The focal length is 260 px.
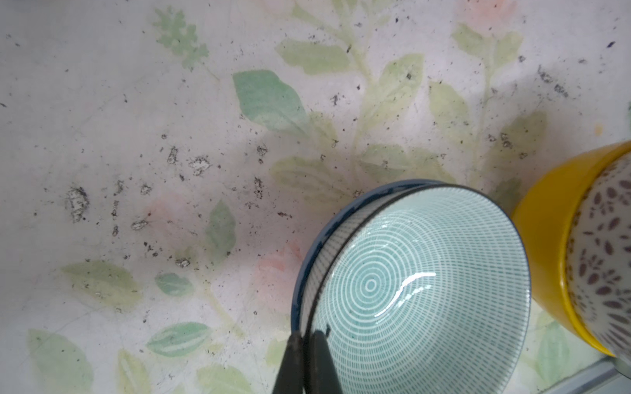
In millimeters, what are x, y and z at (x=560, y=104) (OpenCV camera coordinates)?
(179, -63, 197)

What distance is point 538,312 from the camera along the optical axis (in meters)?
0.205

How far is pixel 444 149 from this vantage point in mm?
183

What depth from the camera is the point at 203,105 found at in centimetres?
15.3

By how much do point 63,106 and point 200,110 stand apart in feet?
0.237

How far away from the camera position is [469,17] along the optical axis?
18.0 cm

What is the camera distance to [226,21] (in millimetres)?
153

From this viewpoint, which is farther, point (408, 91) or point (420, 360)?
point (408, 91)

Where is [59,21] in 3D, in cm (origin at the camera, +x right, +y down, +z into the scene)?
(-13.9, -8.9, 13.7)

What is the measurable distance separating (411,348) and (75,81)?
228 mm

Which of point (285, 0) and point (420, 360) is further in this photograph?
point (285, 0)

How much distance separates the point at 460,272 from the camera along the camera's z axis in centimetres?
13.5

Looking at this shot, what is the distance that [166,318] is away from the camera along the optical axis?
0.157 m

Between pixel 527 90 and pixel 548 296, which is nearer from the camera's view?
pixel 548 296

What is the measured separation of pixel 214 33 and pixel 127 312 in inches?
6.43

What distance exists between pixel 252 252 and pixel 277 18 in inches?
5.30

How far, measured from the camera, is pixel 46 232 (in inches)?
5.60

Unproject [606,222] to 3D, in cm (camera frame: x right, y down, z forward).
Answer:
(12.6, 1.1, 11.7)

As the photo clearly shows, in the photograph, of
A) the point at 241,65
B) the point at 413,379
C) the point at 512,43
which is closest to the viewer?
the point at 413,379

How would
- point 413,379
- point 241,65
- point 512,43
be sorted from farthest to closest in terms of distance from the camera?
point 512,43, point 241,65, point 413,379

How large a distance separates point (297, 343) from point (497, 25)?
225mm

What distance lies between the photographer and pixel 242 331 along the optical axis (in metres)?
0.166

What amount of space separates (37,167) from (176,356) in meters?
0.129
